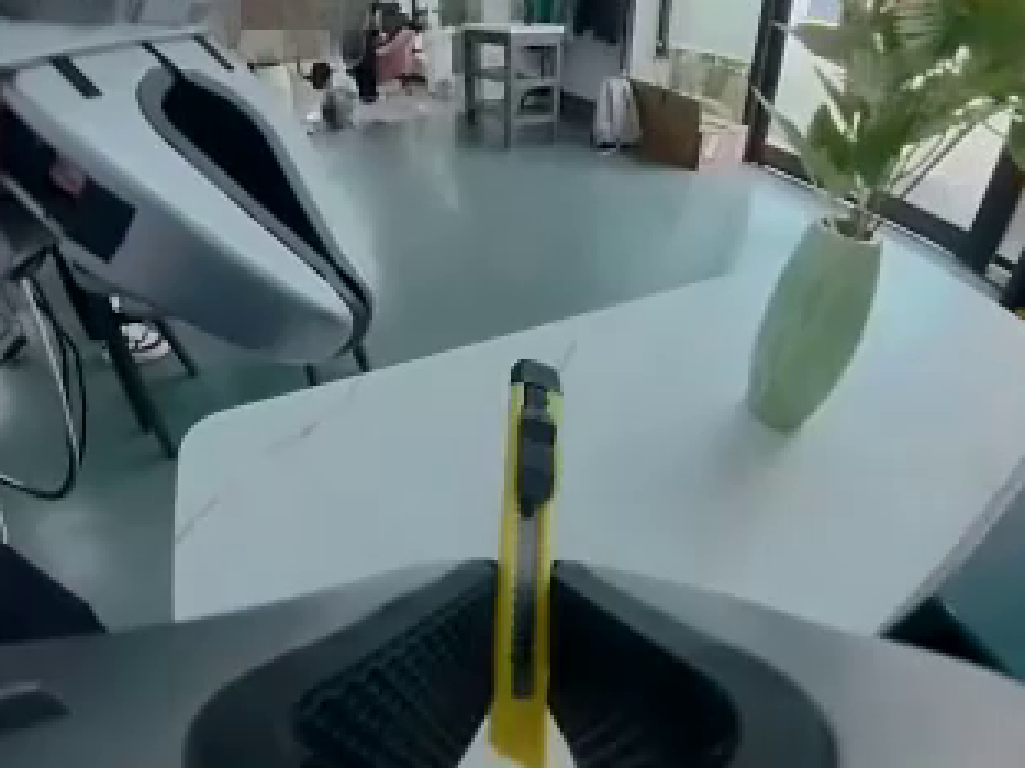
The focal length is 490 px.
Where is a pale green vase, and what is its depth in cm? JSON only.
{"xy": [812, 331], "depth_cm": 24.1}
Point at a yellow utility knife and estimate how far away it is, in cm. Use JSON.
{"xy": [532, 387], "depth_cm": 13.6}
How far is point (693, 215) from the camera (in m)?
2.419
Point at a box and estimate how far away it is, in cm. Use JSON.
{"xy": [687, 136], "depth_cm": 291.3}
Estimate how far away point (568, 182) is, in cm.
271.2
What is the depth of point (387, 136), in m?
3.468
